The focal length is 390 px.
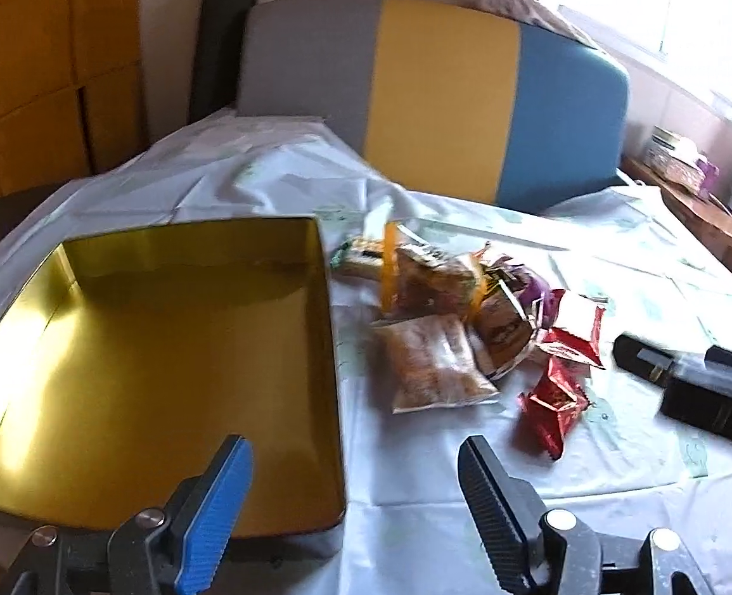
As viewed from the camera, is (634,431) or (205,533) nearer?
(205,533)

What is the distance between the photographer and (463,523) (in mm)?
191

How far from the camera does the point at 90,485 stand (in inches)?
7.11

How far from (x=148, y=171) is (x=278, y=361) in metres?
0.496

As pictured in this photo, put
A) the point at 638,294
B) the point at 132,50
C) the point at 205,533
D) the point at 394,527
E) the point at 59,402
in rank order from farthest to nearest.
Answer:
the point at 132,50, the point at 638,294, the point at 59,402, the point at 394,527, the point at 205,533

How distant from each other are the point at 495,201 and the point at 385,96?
0.411m

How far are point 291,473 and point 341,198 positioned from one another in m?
0.361

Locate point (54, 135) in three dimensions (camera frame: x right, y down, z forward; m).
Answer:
(-0.857, -0.485, 0.761)

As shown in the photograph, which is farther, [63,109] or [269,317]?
[63,109]

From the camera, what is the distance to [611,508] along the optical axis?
19.9 cm

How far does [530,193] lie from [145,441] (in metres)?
1.065

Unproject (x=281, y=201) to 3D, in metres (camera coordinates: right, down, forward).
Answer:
(-0.105, -0.123, 0.474)

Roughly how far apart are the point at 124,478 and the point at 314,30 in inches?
42.18

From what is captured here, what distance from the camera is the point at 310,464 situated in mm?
215

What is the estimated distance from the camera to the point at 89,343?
271 mm

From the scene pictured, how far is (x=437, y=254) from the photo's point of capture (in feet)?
1.028

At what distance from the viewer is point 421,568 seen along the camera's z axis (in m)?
0.171

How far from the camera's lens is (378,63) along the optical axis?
0.888m

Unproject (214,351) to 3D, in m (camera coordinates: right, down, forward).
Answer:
(-0.114, 0.040, 0.277)

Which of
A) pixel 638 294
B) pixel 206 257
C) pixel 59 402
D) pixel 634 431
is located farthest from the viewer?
pixel 638 294

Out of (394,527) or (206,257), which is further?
(206,257)

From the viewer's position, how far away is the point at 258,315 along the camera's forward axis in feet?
1.021

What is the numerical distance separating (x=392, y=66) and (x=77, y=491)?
1048 millimetres
